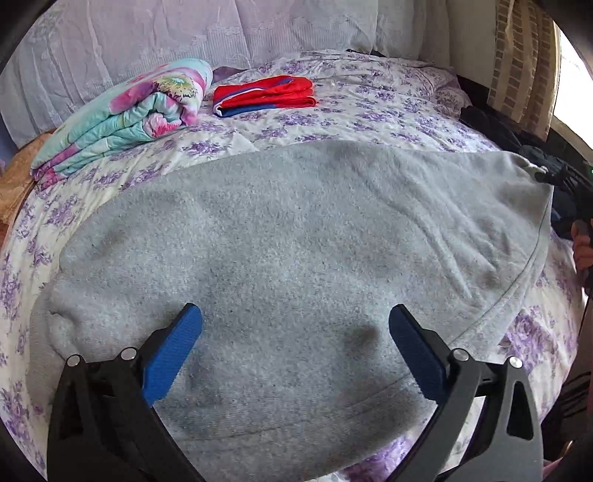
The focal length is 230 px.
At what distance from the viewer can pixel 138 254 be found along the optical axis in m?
0.110

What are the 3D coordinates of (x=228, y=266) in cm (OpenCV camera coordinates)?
(-3.7, 1.3, 12.5)

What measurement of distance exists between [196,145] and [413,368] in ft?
1.058

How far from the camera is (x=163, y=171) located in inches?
8.86

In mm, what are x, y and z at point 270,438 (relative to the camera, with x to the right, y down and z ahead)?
(-11, 90, 77)

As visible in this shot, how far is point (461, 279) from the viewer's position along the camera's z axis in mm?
134

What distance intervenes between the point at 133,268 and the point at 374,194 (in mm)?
183

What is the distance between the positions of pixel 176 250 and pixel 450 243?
200 mm

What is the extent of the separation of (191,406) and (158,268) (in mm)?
76

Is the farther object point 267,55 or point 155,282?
point 267,55

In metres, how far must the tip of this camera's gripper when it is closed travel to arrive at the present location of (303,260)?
0.026

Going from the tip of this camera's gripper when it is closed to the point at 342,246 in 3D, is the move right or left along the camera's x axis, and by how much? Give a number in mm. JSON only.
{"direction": "right", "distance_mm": 31}

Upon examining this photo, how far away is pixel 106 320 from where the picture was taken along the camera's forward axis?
3.63 inches

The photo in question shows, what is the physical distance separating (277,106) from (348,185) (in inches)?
13.72

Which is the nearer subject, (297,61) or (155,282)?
(155,282)

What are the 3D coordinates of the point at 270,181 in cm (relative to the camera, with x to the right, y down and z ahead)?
(-1.8, -4.6, 16.5)

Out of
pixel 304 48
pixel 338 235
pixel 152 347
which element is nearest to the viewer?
pixel 152 347

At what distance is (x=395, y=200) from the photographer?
17.8cm

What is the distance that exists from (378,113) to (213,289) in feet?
1.557

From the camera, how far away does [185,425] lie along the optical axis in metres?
0.075

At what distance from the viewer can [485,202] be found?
7.59 inches

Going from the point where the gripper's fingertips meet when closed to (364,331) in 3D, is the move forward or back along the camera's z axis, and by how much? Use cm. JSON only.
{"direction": "back", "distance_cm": 1.9}

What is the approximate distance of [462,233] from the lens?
16.3 centimetres

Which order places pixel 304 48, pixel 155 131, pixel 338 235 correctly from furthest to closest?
pixel 304 48 > pixel 155 131 > pixel 338 235

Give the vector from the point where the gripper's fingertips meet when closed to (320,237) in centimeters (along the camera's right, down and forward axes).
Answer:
(1.7, -3.9, 1.7)

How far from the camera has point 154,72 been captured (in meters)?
0.359
